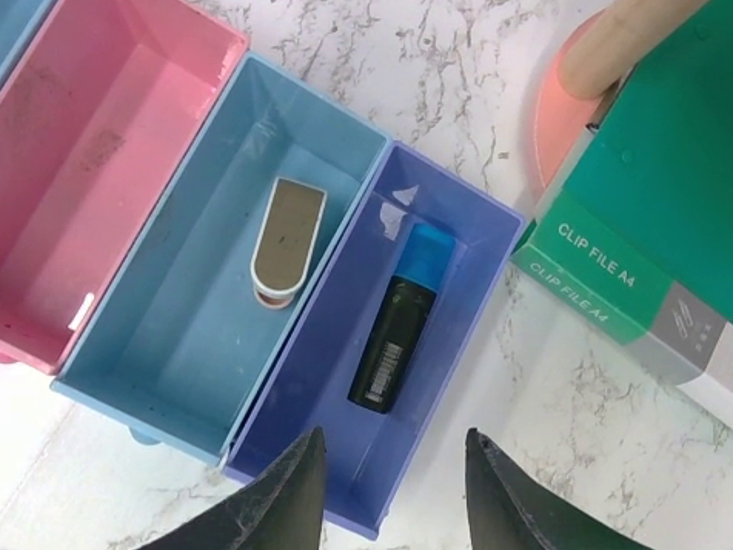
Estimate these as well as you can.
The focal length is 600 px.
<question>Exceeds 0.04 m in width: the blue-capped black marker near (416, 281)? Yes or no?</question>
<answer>no</answer>
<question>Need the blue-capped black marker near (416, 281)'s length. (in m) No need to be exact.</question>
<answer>about 0.10 m</answer>
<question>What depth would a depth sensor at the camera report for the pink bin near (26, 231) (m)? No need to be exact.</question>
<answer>about 0.31 m</answer>
